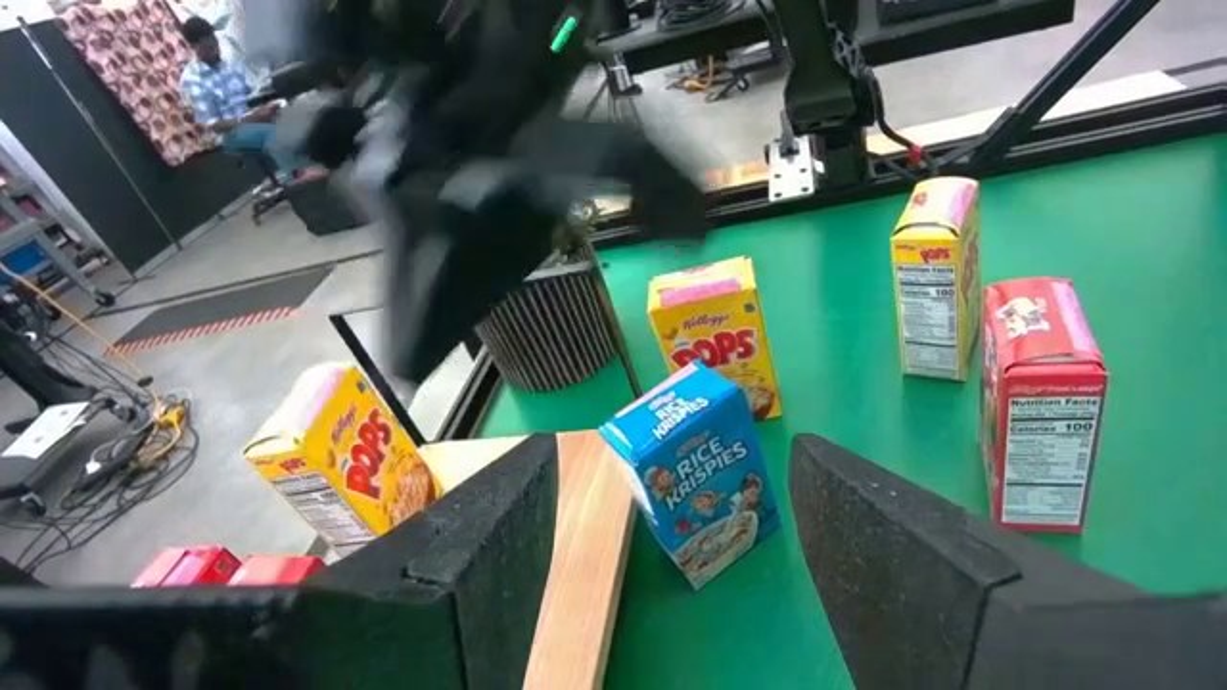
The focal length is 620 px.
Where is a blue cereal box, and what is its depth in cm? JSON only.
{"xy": [683, 439], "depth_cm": 32.3}
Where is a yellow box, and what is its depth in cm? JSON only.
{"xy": [934, 238], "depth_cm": 38.2}
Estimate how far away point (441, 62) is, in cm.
19.9
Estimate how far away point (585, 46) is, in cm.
22.6
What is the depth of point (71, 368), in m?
3.229
